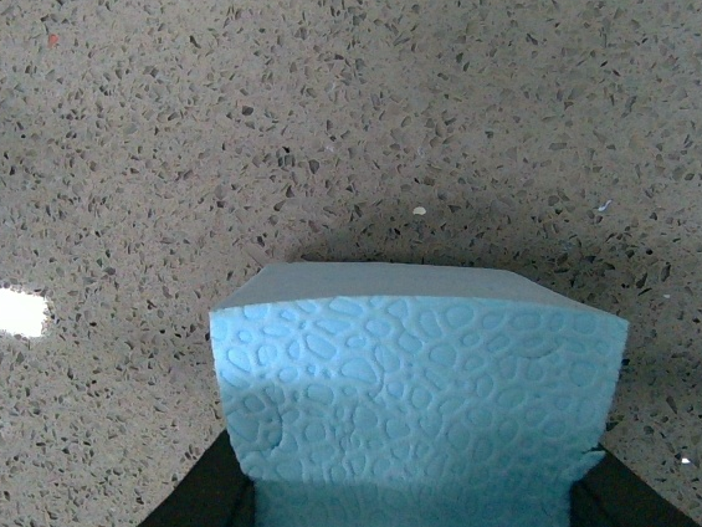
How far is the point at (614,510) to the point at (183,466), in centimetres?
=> It's about 11.4 cm.
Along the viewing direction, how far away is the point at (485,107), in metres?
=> It's about 0.124 m away.
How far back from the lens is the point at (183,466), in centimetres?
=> It's roughly 13.9 cm from the lens.
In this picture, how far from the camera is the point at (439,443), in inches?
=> That's 2.7 in.
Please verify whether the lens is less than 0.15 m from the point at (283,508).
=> yes
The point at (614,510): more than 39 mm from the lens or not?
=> yes
